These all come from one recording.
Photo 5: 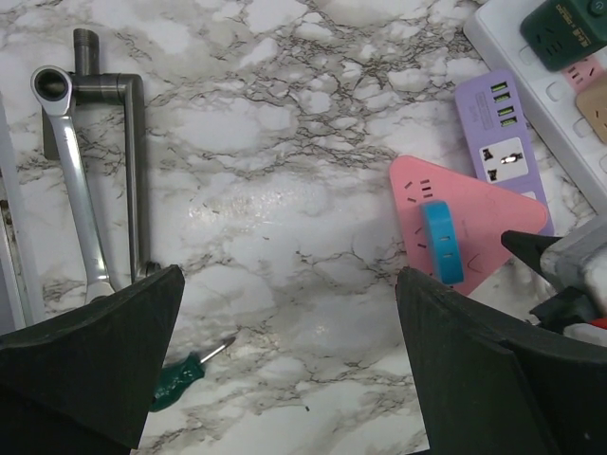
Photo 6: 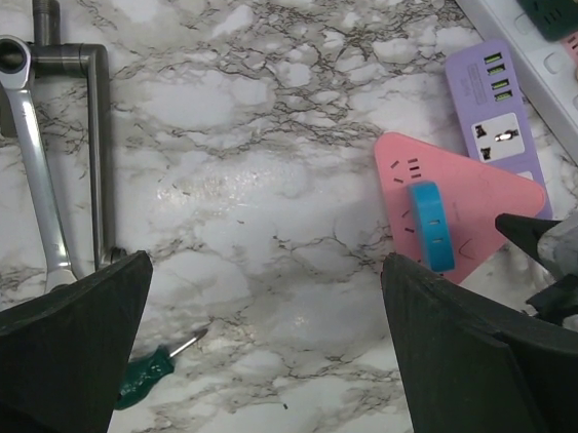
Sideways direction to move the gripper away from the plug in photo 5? left
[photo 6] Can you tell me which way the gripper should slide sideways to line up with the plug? right
